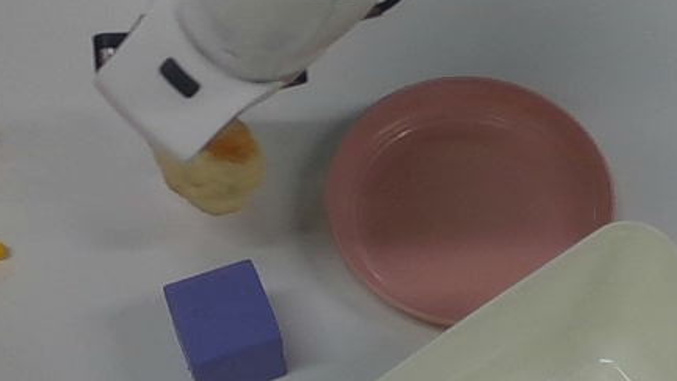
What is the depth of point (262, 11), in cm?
61.6
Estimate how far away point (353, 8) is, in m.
0.62
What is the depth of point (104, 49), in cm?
81.4
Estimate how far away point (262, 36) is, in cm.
64.3
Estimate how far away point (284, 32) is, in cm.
63.2
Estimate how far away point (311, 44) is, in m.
0.65
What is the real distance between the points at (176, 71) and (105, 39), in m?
0.13
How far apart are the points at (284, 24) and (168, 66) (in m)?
0.10
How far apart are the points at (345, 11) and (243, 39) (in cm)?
6.1
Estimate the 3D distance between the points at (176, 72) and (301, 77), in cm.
16.1
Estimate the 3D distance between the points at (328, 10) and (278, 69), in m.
0.10
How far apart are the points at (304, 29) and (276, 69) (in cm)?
7.6
